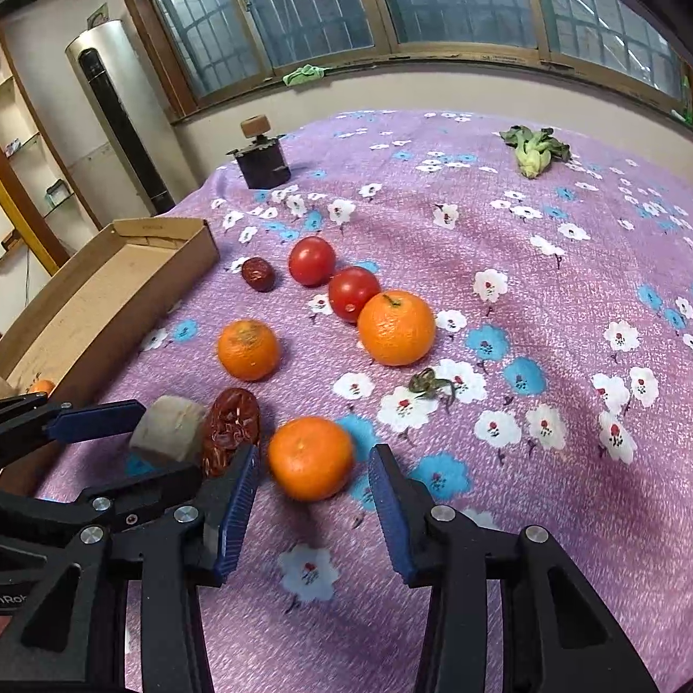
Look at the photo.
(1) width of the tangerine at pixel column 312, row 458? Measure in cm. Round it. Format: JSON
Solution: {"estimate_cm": 3}
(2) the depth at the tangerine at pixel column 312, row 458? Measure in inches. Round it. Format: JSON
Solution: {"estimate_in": 4}
